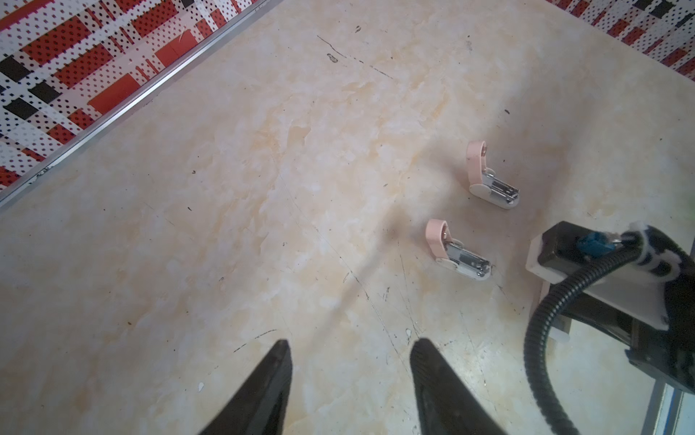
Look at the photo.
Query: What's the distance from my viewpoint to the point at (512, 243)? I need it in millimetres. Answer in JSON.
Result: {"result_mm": 315}
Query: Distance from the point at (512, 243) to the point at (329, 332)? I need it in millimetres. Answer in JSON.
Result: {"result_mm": 249}
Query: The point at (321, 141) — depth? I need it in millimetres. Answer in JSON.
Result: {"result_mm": 348}
